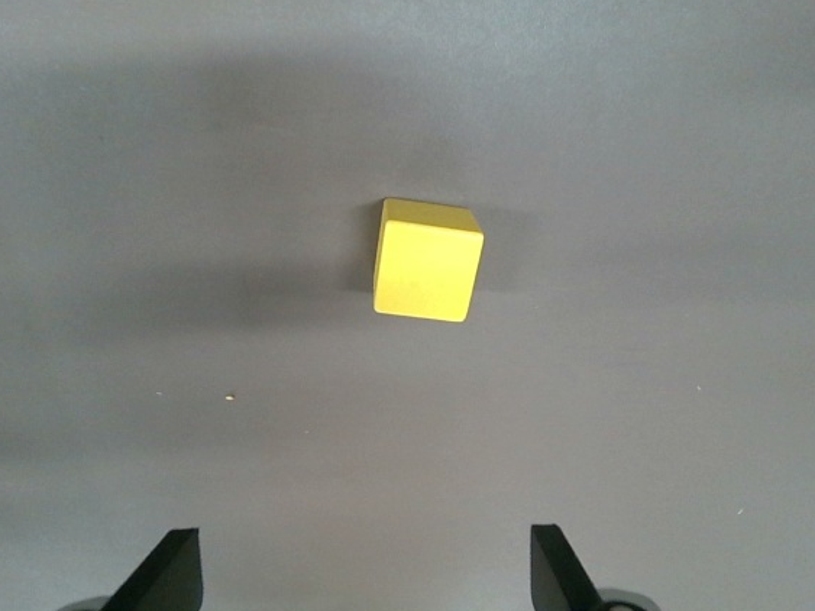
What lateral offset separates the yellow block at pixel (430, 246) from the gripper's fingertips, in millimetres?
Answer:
25 millimetres right
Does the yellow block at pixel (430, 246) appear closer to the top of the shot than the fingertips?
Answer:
Yes
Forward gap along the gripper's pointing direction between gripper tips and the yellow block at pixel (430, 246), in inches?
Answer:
Around 4.8 inches
